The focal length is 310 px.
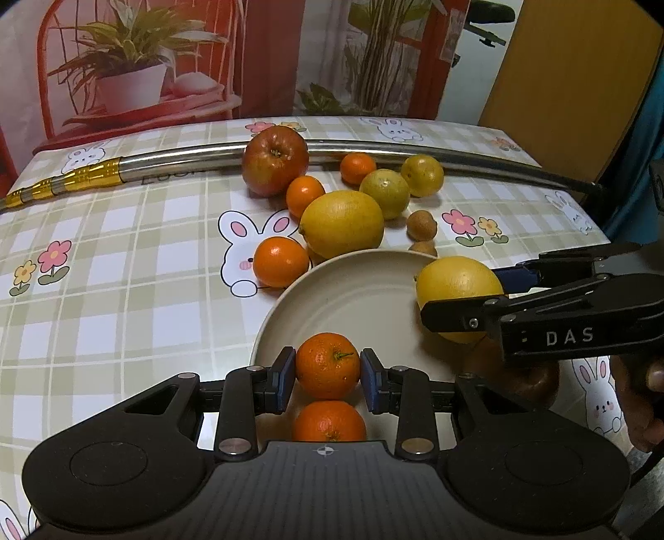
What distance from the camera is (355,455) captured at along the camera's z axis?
0.058 metres

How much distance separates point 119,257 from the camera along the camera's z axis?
0.218 metres

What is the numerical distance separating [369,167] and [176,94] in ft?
1.457

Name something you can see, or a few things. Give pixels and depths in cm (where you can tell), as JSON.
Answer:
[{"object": "small tangerine", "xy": [327, 366], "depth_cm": 14.1}, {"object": "long steel rod", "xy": [414, 152]}, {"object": "cream plate", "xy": [344, 290], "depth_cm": 21.5}, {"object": "red apple", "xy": [275, 160], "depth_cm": 24.3}, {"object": "checked tablecloth", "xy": [103, 270], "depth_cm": 20.8}]

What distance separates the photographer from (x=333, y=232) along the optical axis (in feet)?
0.698

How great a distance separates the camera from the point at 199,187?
0.922ft

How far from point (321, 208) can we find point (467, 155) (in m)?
0.261

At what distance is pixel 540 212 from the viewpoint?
13.95 inches

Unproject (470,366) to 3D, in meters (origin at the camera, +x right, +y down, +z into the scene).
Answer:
(0.089, 0.053, 0.170)

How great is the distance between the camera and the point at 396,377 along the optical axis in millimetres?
108

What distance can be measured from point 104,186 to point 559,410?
1.615 ft

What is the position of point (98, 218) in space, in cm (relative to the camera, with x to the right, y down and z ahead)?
(-22.3, -6.1, 23.9)

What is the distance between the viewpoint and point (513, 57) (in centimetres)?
42.6

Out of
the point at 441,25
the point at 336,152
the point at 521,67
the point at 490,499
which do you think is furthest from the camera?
the point at 441,25

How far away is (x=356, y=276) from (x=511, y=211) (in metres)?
0.262

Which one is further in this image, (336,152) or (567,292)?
(336,152)

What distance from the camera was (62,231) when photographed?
22.3 centimetres

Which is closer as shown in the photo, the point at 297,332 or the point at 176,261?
the point at 297,332
